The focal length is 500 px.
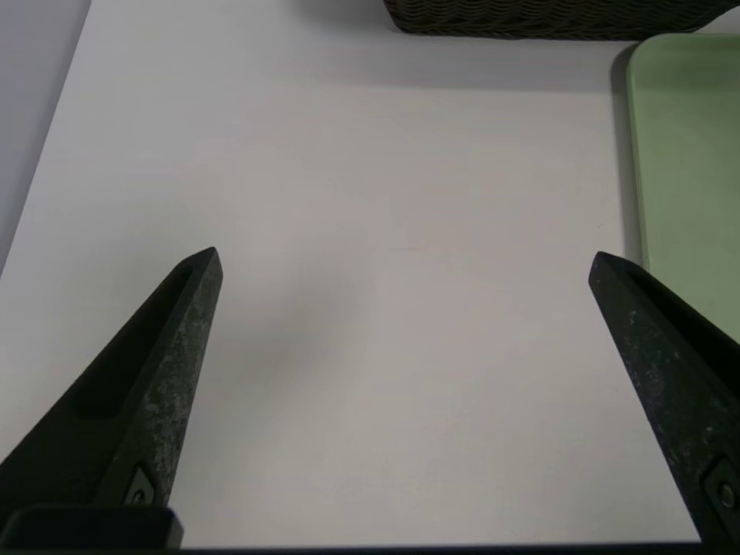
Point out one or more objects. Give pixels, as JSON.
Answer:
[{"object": "dark basket", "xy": [555, 20]}]

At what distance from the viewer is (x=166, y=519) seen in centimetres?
5.7

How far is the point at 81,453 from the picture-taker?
0.219ft

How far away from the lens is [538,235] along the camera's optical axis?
327 millimetres

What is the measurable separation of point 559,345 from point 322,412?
150 millimetres

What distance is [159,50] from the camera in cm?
39.8

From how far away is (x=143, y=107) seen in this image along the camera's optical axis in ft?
1.25

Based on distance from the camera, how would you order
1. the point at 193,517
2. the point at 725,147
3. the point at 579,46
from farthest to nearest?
the point at 579,46 → the point at 725,147 → the point at 193,517

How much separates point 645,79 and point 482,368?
24.5 centimetres

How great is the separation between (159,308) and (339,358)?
217 millimetres

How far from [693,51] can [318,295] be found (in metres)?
0.33

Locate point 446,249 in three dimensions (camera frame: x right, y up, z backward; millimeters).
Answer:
(51, 18, -328)

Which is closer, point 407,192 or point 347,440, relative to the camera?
point 347,440

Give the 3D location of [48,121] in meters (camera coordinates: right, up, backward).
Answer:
(-0.248, 0.120, -0.380)

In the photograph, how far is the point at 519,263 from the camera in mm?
322

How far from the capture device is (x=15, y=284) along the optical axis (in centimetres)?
33.8

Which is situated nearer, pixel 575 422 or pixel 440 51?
pixel 575 422

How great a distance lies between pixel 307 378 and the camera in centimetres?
30.6
